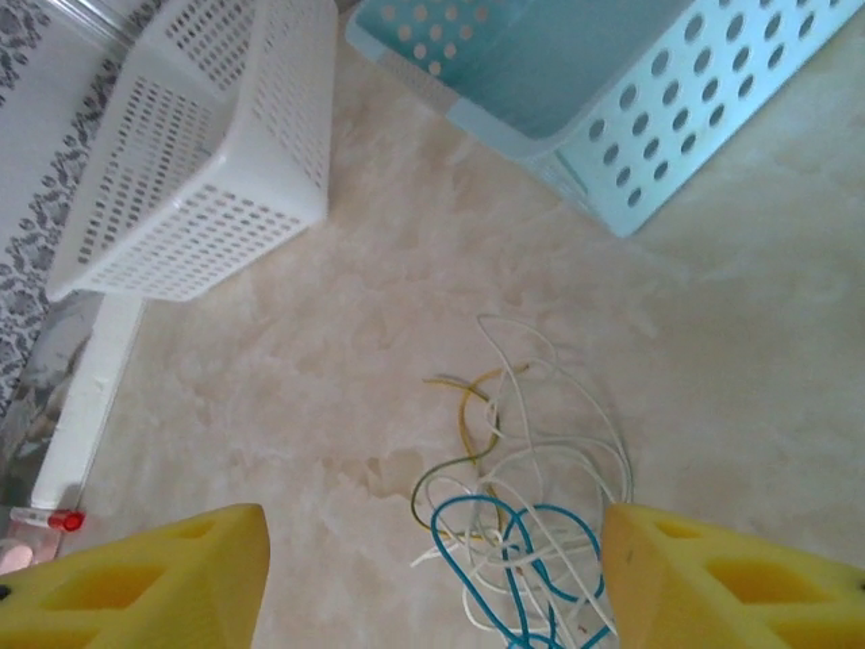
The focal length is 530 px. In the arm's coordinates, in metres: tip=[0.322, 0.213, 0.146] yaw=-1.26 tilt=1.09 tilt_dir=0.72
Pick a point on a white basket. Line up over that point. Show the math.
White basket: at (206, 172)
Where the gripper would land: (664, 574)
Gap right in the picture: about -0.182 m
Gap up in the picture: about 0.215 m
Picture right, in the arm's axes = (cos(yaw), sin(yaw)) = (cos(-1.26), sin(-1.26)) = (0.306, -0.952)
Picture up, in the arm's axes = (-sin(yaw), cos(yaw)) = (0.952, 0.306)
Move = gap right * picture right + gap up * picture up = -0.182 * (0.306, -0.952) + 0.215 * (0.952, 0.306) = (0.149, 0.239) m
Target = tip + move = (0.322, 0.213) + (0.149, 0.239) = (0.471, 0.452) m
Length of the move = sqrt(0.149^2 + 0.239^2) = 0.282 m
Lined up before moving (within 0.02 m)? 0.282 >= 0.02, so no
